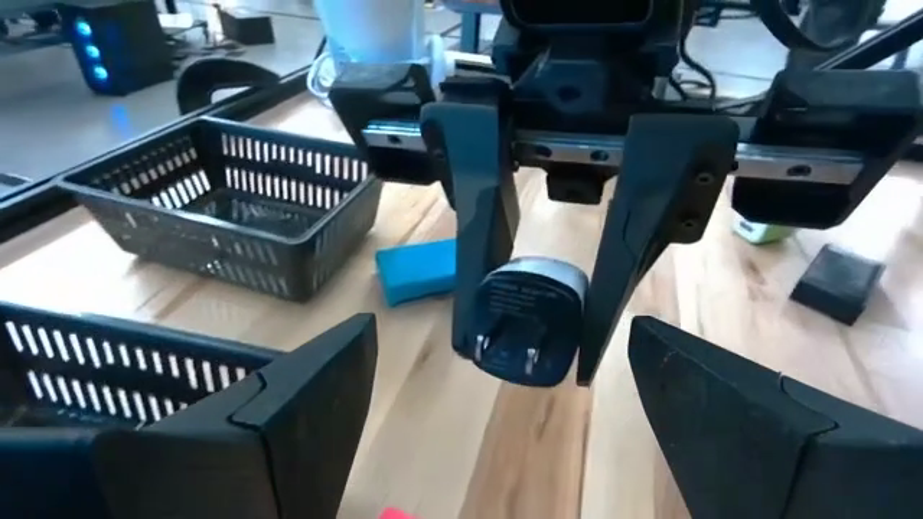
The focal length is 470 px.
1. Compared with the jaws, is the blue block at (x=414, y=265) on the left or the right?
Left.
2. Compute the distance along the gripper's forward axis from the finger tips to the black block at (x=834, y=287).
16.0 cm.
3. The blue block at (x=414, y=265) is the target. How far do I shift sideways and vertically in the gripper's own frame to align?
4.0 cm to the left and 3.9 cm down.
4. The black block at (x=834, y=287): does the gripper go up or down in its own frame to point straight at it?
Down.
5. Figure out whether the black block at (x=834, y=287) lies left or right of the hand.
Right.
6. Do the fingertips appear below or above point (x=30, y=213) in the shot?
Below.
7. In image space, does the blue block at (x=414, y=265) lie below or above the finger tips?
Above.
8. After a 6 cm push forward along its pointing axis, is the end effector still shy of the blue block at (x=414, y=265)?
Yes.
